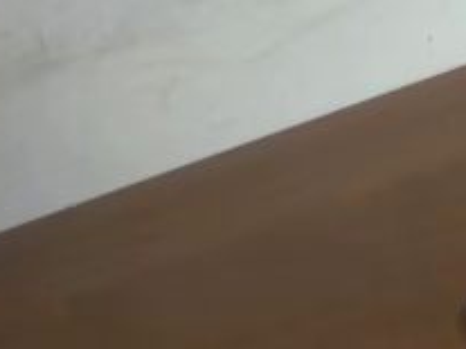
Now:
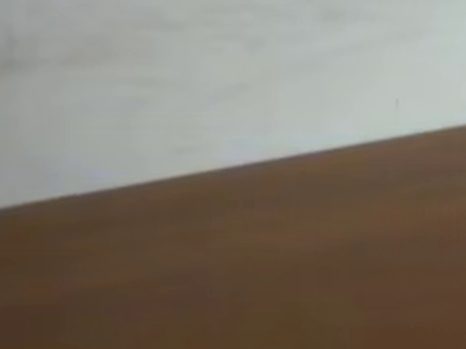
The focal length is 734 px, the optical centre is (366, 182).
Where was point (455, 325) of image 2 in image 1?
out of view
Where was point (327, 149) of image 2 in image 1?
[366, 99]
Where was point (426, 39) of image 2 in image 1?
out of view
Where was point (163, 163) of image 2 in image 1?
[207, 140]
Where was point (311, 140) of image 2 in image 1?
[349, 93]
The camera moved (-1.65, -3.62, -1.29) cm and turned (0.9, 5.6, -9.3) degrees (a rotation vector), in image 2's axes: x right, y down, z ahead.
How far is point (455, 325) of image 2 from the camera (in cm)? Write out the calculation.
Match in image 1: out of view, so can't triangulate
Estimated depth ≈ 42.5 cm
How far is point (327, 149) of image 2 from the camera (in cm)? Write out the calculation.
Match in image 1: (366, 99)
Lens distortion: small
Corrected for the turn = (366, 99) rotated by (-0.9, -5.6, 9.3) degrees = (307, 106)
Shift in y = 106 − 149 = -43 px
Pixels from centre = 106 − 182 = -76 px
Depth = (focal length × move down − pixels from centre × move ahead) ÷ shift = (734 × (-3.62) − (-76) × (-1.29)) ÷ (-43) = (-2657.08 − 98.04) ÷ (-43) = -2755.12 ÷ (-43) = 64.1 cm
